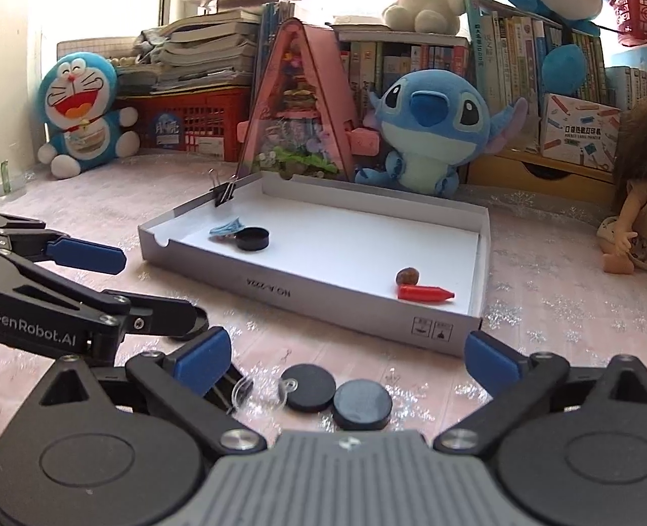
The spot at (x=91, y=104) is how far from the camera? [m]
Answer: 0.571 meters
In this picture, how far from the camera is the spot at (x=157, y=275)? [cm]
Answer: 31.5 centimeters
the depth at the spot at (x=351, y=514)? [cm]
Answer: 4.2 centimeters
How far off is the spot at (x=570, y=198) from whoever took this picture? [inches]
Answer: 17.7 inches
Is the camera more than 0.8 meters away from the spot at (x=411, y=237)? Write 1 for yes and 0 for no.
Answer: 0
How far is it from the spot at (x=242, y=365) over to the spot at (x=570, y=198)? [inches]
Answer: 19.1 inches
